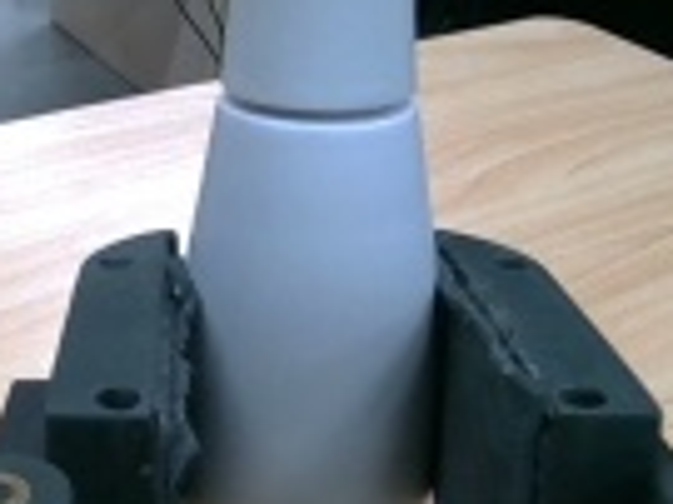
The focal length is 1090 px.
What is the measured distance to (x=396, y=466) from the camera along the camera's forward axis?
0.323 feet

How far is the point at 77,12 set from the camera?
188.1cm

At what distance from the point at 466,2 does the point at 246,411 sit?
1.343m

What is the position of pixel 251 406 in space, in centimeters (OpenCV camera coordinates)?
(-0.8, 1.3, 9.4)

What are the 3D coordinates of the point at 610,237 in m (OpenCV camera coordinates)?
(0.096, -0.005, 0.405)

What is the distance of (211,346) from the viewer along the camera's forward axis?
0.095 m

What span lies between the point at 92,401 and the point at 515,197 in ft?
1.173

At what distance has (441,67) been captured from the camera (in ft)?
1.725

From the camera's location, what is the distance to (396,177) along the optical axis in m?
0.095

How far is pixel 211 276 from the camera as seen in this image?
3.74 inches

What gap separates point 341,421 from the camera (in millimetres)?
95

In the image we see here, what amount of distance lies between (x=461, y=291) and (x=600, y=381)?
1.9 cm

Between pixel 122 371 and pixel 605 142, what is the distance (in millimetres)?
418

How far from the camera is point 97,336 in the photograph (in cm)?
8.4
